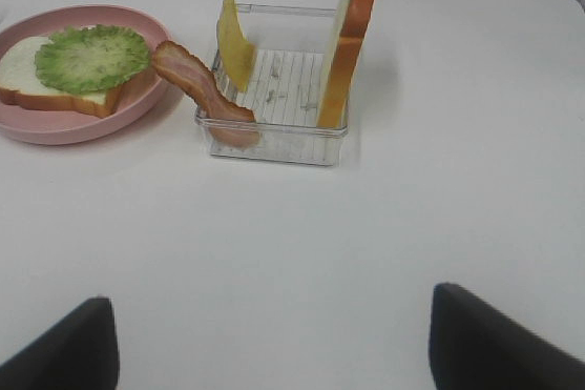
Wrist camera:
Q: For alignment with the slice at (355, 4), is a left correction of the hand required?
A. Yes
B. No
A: B
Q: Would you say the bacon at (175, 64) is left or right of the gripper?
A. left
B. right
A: A
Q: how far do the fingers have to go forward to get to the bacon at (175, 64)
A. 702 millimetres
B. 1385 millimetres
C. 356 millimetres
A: C
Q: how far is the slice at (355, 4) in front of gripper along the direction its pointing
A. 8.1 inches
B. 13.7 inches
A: B
